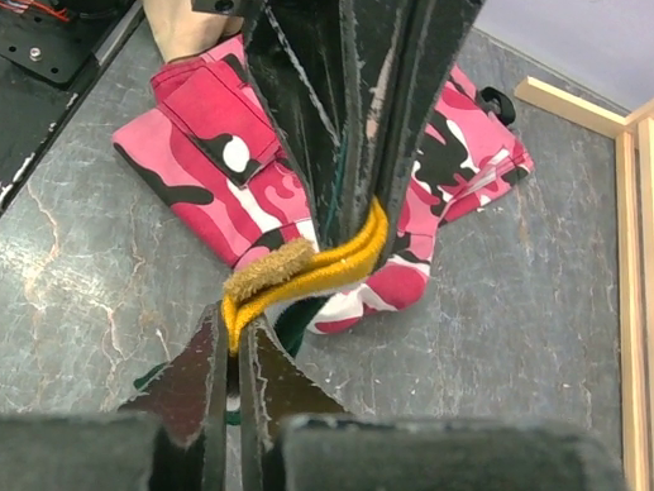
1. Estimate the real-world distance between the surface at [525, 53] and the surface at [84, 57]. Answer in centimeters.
about 50.7cm
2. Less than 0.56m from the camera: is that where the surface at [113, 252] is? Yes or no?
yes
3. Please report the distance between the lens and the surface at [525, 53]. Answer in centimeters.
about 69.3cm
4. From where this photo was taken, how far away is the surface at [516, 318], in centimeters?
about 53.5cm
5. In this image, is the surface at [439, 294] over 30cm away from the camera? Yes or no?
yes
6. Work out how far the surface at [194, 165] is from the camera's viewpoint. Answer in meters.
about 0.438m
